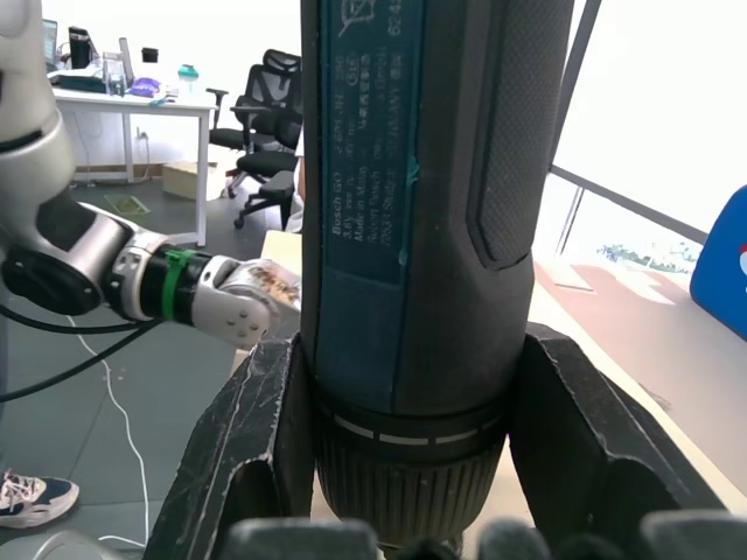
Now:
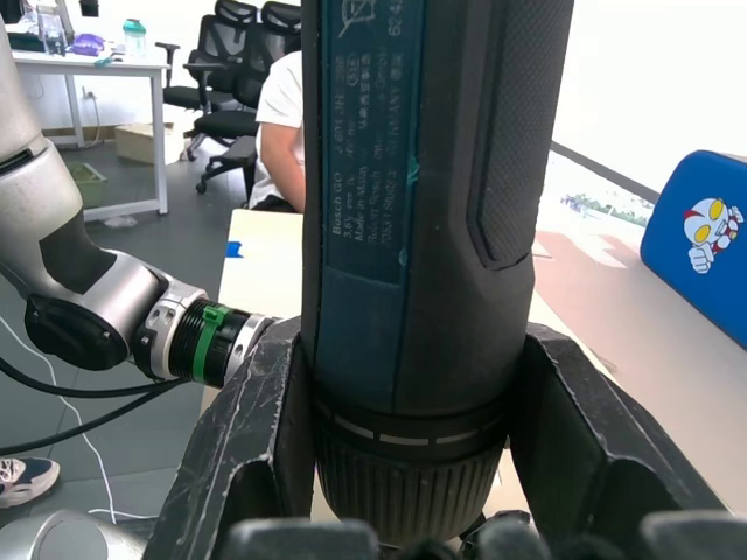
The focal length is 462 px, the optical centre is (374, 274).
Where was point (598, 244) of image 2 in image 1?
[643, 280]
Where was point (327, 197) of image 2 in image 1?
on the gripper
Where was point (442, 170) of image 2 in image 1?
on the gripper
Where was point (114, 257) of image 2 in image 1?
moved
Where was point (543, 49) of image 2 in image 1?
on the gripper
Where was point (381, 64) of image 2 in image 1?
on the gripper
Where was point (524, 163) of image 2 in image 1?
on the gripper
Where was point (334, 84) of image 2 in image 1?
on the gripper
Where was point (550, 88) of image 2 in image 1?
on the gripper
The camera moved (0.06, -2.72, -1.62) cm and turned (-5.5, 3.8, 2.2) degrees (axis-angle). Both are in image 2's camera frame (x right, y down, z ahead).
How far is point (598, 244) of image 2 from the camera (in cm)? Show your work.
Match in image 1: (643, 280)
Lens distortion: small
With the camera's turn undone = (643, 280) rotated by (5.5, -3.8, -2.2) degrees = (604, 227)
Parallax in y = 227 - 244 = -17 px
Pixels from centre = 227 - 274 = -47 px
Depth = (focal length * move down - pixels from centre * move ahead) / parallax = (462 * (-2.72) - (-47) * (-1.62)) / (-17) = (-1256.64 - 76.14) / (-17) = -1332.78 / (-17) = 78.4 cm
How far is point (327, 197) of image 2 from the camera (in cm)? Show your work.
Match in image 1: it moves with the camera, so can't triangulate
Depth ≈ 6.2 cm
